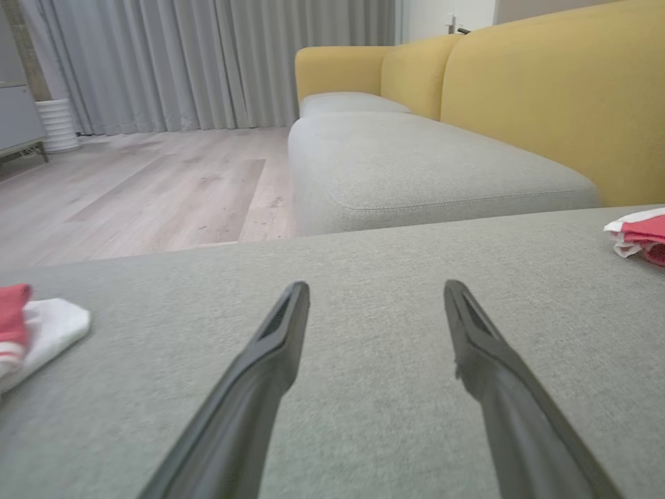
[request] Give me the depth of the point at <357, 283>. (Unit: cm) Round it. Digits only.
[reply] 26
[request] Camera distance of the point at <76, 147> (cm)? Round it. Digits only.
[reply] 278
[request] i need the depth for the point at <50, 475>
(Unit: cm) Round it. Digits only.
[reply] 15
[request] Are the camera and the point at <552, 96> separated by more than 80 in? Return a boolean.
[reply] false
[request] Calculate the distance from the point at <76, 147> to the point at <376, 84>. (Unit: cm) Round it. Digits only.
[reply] 232
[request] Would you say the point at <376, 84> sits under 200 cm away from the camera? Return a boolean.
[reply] false
